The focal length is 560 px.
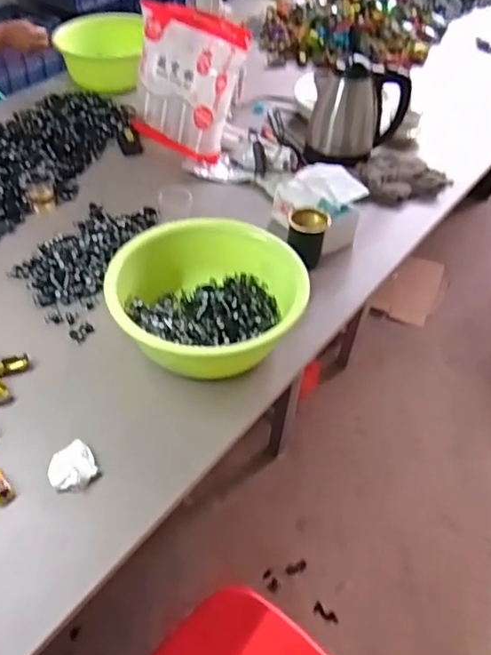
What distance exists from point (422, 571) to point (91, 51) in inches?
68.96

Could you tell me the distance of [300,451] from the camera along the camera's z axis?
5.362ft

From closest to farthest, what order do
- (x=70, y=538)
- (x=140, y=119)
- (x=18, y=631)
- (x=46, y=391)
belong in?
(x=18, y=631) < (x=70, y=538) < (x=46, y=391) < (x=140, y=119)

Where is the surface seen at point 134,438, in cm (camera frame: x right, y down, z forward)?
(-17.1, 17.0, 83.1)

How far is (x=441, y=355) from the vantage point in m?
2.02

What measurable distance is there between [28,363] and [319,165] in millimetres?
707

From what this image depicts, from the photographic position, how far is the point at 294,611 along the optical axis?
4.416ft

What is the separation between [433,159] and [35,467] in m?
1.22

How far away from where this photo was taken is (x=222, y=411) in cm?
87.6

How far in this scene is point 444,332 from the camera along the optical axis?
82.64 inches

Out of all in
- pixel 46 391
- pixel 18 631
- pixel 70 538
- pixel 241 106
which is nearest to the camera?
pixel 18 631

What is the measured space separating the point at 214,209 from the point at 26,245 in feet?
1.50

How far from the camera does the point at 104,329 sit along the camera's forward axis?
0.97m

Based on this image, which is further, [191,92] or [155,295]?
[191,92]

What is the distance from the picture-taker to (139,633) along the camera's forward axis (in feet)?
4.34

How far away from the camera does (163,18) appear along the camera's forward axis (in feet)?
4.29

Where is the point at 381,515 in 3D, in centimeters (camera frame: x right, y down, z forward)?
(36.0, 50.9, 153.5)

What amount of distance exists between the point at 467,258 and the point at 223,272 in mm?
1658

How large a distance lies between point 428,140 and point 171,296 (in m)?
0.90

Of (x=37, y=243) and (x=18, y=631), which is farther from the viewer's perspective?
(x=37, y=243)

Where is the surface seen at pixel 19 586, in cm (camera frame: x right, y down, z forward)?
(-29.2, 33.3, 67.3)

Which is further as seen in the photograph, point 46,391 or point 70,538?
point 46,391

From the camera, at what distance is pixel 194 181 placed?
1.35 m
